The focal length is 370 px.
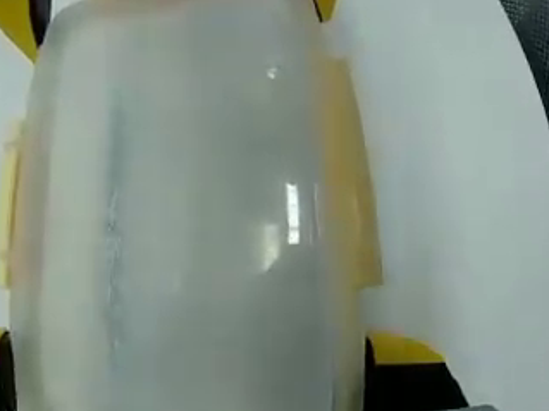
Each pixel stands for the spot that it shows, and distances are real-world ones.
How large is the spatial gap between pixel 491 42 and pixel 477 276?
0.127 metres

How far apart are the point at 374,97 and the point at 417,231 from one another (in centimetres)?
6.7

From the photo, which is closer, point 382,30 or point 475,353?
point 475,353

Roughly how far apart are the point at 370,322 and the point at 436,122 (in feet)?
0.318

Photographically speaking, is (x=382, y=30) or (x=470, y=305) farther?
(x=382, y=30)

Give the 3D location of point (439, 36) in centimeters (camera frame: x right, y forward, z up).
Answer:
(9.6, 17.2, 8.8)

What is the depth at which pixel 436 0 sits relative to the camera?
177mm

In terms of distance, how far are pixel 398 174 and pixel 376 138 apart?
2.0cm

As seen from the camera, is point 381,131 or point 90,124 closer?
point 90,124

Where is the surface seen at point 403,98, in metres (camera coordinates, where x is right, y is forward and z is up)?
(0.066, 0.168, 0.050)

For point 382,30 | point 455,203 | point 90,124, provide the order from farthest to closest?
point 382,30
point 455,203
point 90,124

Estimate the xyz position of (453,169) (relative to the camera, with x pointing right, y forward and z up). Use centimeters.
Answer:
(8.6, 15.9, 1.5)

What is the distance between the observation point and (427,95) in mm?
167

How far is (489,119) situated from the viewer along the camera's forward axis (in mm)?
161

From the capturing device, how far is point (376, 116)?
168 millimetres

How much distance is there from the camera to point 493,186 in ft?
0.507

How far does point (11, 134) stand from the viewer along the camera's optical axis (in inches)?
7.61

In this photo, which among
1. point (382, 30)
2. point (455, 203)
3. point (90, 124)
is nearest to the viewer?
point (90, 124)

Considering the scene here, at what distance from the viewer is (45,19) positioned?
0.356 ft

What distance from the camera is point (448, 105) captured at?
165 millimetres

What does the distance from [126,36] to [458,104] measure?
16.2 centimetres

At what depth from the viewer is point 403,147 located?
0.537 ft

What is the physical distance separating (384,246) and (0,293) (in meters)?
0.215
